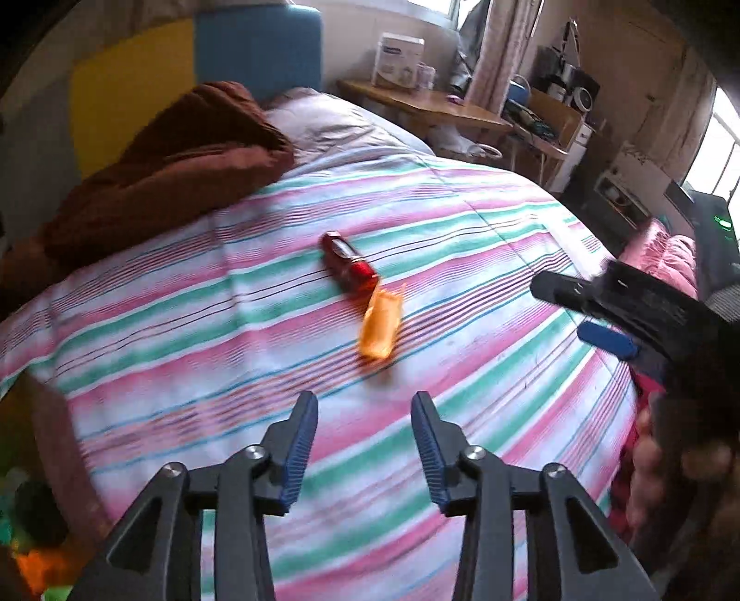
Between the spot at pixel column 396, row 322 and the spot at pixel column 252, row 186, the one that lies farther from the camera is the spot at pixel column 252, row 186.
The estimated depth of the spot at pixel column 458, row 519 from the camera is 5.9 in.
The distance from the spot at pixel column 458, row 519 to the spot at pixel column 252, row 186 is 14.3 in.
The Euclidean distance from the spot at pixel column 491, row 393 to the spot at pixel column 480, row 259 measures 6.3 in.
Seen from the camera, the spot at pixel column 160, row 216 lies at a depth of 9.4 in.
